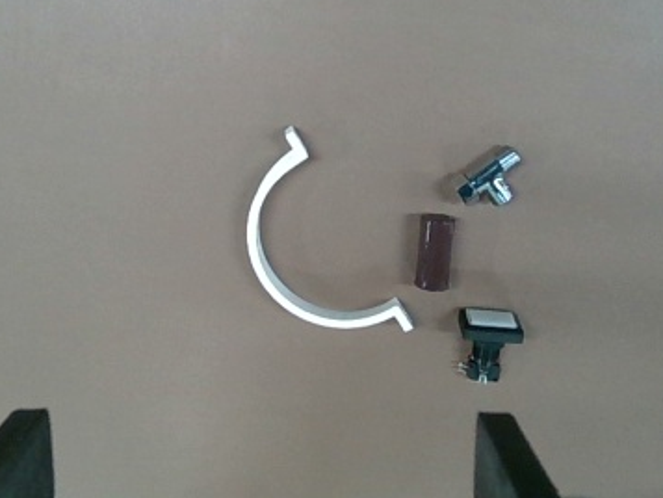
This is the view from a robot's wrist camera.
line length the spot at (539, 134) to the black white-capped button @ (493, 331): 6.6 inches
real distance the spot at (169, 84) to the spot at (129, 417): 12.2 inches
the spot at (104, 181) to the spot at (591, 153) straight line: 16.3 inches
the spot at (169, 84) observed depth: 23.3 inches
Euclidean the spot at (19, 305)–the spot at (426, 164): 15.2 inches
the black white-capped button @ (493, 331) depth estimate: 24.2 inches
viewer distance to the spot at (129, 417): 26.6 inches
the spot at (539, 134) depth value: 23.6 inches
